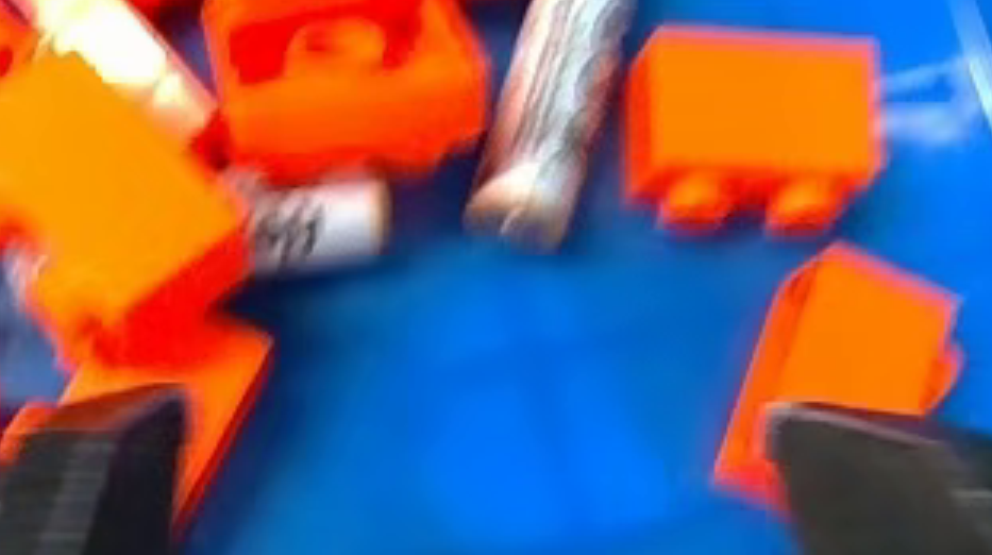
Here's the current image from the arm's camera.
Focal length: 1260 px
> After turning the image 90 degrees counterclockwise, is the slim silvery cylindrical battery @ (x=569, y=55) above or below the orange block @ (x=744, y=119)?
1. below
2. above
1. below
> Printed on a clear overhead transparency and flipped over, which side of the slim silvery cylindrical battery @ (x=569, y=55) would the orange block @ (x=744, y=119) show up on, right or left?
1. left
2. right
1. left
